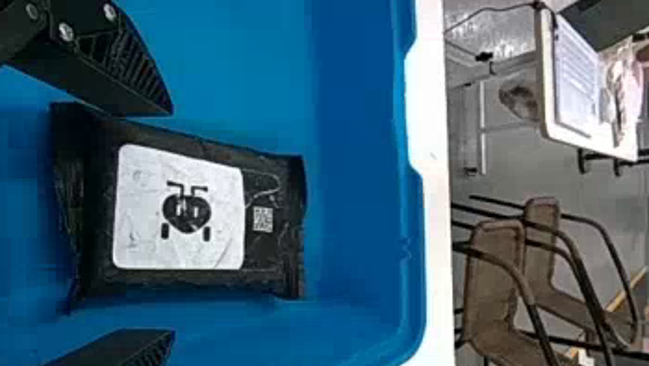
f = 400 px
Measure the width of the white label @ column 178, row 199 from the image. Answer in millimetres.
68 mm

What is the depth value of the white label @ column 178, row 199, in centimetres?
20.0 cm

